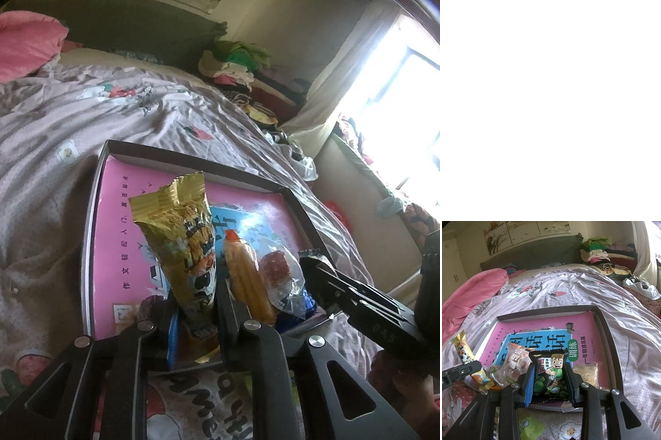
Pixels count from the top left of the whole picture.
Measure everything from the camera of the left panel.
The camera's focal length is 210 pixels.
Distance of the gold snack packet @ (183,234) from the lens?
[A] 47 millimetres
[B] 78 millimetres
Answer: B
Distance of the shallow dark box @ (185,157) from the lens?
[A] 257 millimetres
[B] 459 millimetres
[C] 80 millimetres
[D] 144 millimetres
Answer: A
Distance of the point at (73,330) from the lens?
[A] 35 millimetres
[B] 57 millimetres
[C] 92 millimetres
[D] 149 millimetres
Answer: C
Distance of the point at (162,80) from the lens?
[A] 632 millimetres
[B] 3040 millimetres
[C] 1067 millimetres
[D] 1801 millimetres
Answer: A
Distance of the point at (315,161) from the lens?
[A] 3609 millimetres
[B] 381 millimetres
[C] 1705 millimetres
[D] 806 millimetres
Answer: C
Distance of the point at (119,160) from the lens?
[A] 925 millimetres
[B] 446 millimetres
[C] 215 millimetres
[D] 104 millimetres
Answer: C
